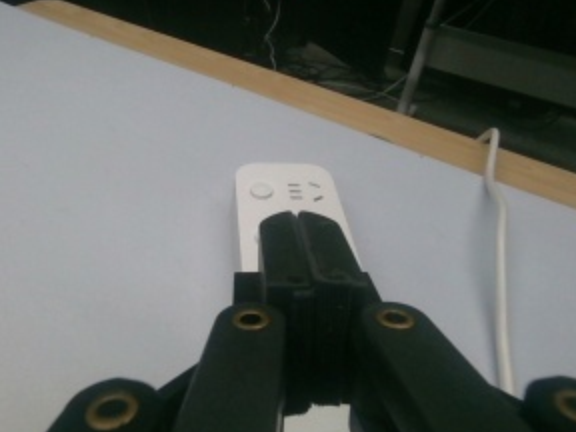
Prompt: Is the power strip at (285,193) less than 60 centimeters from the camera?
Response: yes

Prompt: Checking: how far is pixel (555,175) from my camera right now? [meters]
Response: approximately 0.433 meters

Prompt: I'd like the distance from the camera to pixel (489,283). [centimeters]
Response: approximately 29.7 centimeters

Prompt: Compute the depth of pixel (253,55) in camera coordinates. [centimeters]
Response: approximately 207.3 centimeters

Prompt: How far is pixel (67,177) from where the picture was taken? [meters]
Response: approximately 0.313 meters

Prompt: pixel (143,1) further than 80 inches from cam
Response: no

